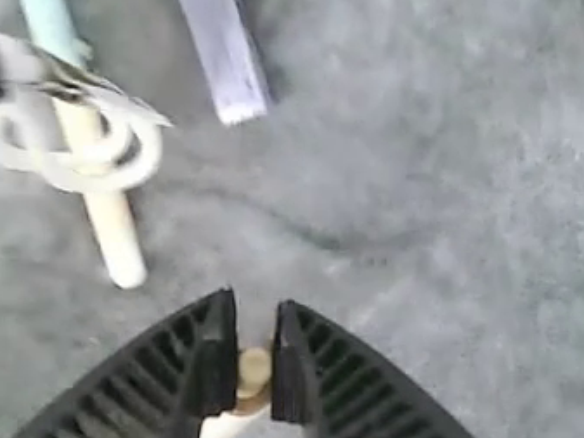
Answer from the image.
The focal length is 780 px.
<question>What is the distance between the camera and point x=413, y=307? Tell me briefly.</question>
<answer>0.261 m.</answer>
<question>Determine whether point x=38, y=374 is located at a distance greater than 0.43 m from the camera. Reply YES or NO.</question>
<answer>NO</answer>
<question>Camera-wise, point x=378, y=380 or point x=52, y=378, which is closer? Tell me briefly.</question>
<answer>Closer: point x=378, y=380</answer>
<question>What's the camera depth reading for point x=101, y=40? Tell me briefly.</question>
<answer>0.251 m.</answer>
